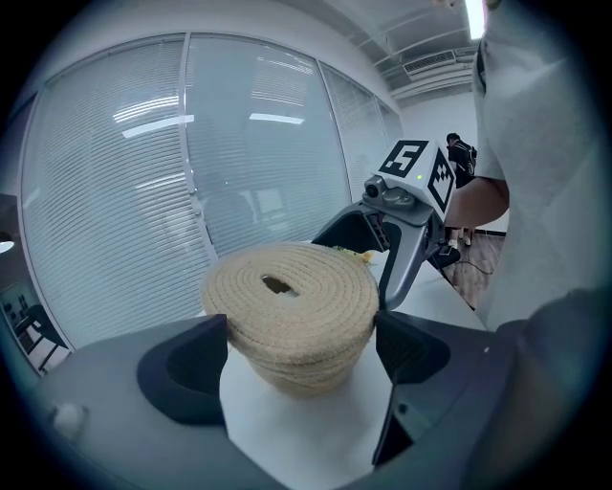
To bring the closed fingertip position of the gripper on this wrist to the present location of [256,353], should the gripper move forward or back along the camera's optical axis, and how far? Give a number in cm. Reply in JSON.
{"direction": "back", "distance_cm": 3.2}

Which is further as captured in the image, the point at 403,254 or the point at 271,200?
the point at 271,200

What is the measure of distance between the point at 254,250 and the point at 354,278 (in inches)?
4.26

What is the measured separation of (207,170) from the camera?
1.781ft

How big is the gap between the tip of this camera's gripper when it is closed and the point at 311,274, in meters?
0.033

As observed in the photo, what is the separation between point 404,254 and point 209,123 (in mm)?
904

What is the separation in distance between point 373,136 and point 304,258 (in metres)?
1.913

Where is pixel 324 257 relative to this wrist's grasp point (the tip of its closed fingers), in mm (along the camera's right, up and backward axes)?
(10, 40, -34)

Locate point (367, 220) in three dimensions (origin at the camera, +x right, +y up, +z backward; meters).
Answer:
(0.086, 0.034, -0.193)

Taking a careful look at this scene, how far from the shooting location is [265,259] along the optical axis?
146 mm

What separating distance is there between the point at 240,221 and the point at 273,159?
1.293 ft

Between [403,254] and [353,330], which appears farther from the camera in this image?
[403,254]

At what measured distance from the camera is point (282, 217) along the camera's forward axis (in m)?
0.814

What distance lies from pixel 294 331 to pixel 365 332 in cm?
5.0

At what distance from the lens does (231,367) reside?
16.8 centimetres

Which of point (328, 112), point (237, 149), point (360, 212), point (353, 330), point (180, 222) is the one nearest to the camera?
point (353, 330)

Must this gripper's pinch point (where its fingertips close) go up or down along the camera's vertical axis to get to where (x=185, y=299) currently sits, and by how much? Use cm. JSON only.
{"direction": "down", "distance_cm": 20.7}

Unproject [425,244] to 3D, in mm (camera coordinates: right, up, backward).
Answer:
(120, 0, -122)

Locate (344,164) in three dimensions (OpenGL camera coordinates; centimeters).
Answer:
(31.4, 66.7, -108.6)

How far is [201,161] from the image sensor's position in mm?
519

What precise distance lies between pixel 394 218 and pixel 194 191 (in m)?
0.730

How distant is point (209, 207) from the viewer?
0.577 m

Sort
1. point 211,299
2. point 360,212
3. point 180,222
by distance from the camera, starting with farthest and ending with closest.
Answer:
1. point 180,222
2. point 360,212
3. point 211,299

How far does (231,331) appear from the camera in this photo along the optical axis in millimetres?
89

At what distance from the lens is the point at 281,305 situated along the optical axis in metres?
0.104

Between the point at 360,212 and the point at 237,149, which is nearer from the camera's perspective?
the point at 360,212

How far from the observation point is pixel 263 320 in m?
0.094
